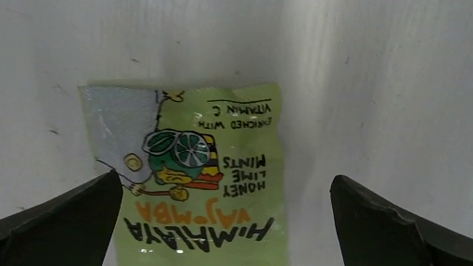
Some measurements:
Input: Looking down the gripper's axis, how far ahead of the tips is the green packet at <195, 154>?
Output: approximately 13 millimeters
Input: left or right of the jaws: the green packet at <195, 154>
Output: left
